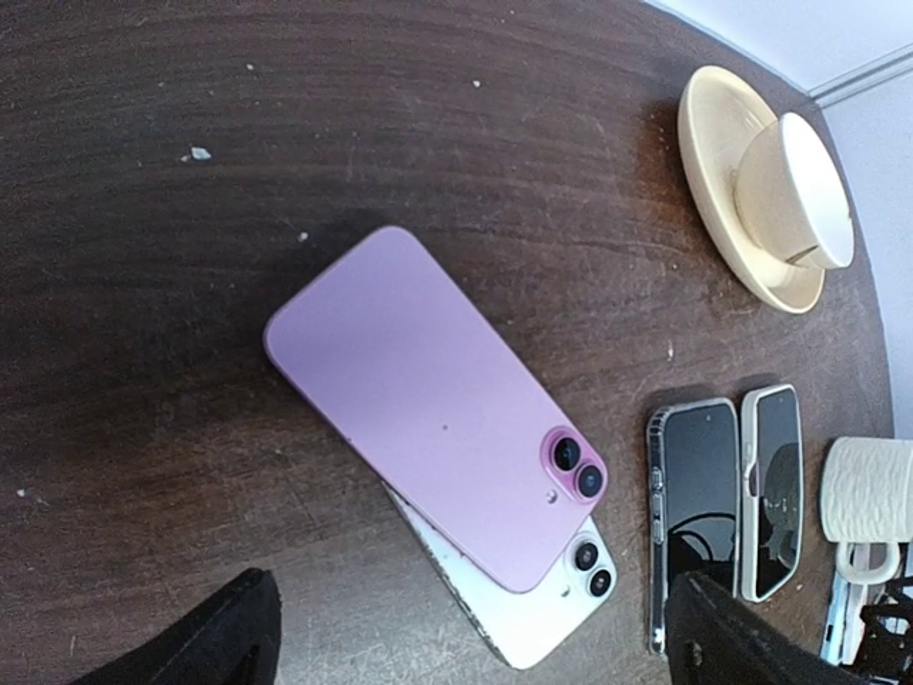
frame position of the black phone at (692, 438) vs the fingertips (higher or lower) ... Higher
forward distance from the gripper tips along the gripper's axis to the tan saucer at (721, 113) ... 29.8 centimetres
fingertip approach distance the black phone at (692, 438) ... 14.0 centimetres
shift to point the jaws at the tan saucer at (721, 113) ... Right 19.2 centimetres and up 13.4 centimetres
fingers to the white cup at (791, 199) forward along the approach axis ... 20.1 centimetres
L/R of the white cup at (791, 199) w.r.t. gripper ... Right
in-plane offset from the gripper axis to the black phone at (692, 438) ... Right 11.9 centimetres and down 5.3 centimetres
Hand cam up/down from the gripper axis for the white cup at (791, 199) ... Up
